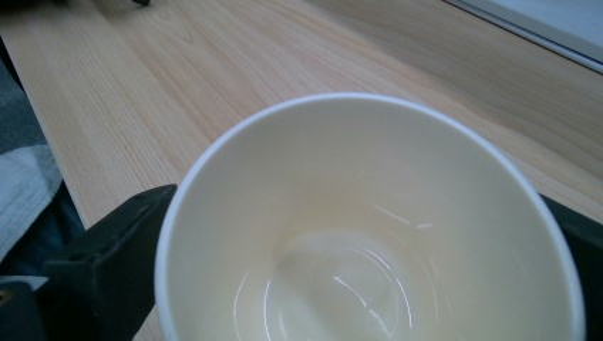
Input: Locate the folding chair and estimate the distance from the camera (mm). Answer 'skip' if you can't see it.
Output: skip
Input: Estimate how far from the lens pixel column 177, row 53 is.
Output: 250 mm
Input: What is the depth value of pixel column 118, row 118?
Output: 212 mm
